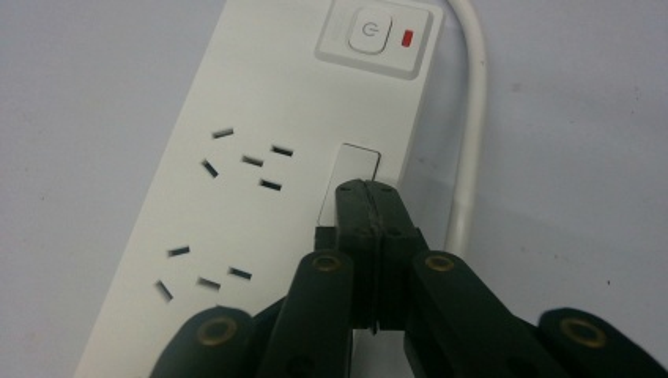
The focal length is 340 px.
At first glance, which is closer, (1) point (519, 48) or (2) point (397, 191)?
(2) point (397, 191)

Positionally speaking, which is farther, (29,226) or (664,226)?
(29,226)

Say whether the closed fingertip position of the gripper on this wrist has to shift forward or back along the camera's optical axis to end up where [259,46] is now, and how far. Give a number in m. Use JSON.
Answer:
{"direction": "forward", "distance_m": 0.018}

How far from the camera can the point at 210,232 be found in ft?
0.386

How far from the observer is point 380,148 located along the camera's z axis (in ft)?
0.386

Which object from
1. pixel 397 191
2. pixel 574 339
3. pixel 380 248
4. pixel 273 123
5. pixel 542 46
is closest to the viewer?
pixel 574 339

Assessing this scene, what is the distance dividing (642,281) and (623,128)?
0.193 feet

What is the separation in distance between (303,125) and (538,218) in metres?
0.096

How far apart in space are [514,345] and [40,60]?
0.228 m

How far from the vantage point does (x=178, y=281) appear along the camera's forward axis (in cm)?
11.5

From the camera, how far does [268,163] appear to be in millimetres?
121

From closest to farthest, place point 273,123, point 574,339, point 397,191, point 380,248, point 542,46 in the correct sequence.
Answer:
point 574,339, point 380,248, point 397,191, point 273,123, point 542,46

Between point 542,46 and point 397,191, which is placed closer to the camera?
point 397,191

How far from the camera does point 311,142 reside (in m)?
0.121

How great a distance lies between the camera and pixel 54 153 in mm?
159

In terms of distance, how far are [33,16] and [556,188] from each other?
0.261 metres

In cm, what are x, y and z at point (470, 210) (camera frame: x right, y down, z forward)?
(4.8, 0.8, 11.9)

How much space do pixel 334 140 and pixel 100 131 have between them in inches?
4.58

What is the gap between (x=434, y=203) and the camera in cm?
13.6

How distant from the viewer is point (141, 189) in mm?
151

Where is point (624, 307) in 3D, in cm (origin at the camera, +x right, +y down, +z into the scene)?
(10.5, 4.3, 12.2)

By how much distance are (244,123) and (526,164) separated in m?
0.111

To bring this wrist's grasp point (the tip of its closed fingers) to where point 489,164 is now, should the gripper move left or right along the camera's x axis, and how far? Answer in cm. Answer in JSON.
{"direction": "right", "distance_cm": 5.4}

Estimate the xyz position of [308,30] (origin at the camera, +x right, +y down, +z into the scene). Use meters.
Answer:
(-0.010, -0.060, 0.130)

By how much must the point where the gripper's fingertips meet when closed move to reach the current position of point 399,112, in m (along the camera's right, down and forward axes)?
(0.014, -0.033, 0.007)

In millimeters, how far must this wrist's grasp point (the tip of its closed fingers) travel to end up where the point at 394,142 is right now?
26

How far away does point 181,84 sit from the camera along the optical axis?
159 mm
